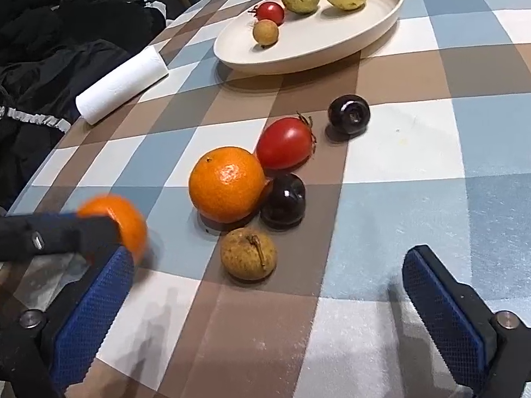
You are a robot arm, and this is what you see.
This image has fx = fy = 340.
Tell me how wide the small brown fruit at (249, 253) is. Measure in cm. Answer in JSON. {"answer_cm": 2.7}
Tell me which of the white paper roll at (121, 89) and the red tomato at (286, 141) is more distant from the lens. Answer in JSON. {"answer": "white paper roll"}
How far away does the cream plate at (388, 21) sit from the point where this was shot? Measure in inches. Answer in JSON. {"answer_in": 9.9}
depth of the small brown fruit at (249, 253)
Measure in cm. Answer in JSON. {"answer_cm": 14.9}
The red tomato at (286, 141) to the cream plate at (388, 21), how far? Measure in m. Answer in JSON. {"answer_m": 0.148}
